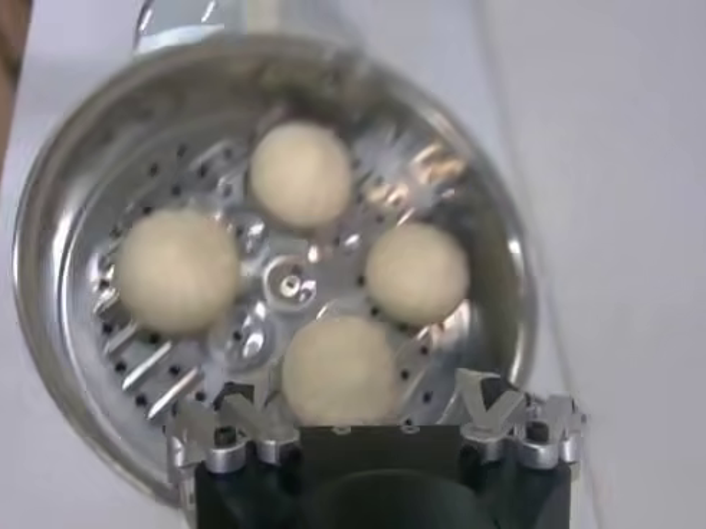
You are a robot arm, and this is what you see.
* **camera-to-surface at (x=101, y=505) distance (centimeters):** 36.5
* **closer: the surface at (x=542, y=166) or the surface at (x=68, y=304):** surface at (x=68, y=304)
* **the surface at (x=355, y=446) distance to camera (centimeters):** 15.6
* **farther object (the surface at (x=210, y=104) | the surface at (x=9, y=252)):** surface at (x=9, y=252)
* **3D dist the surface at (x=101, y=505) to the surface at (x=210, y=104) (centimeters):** 32.3
